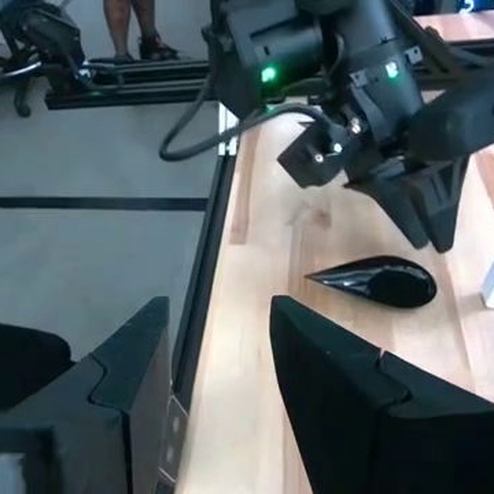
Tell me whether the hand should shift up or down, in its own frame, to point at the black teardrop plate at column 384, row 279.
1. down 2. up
1. down
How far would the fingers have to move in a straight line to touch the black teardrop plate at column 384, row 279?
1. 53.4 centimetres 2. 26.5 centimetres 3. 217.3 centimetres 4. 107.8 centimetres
2. 26.5 centimetres
